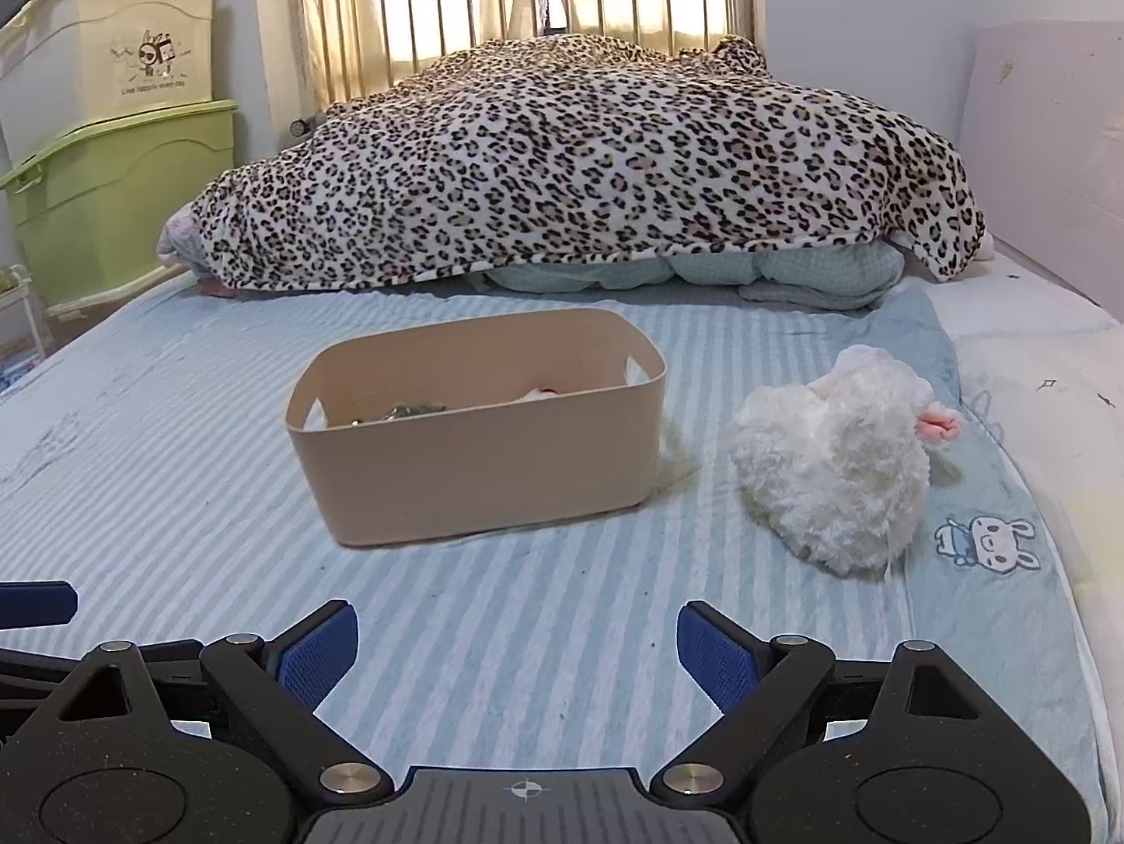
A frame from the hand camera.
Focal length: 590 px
Which side should I shove the white fluffy plush toy from, left or right, so it slides out of the frame across the more distant side edge? right
If arms enter from the left and right edges of the photo and the nearer arm always does the grasp, should the left arm take the white fluffy plush toy? no
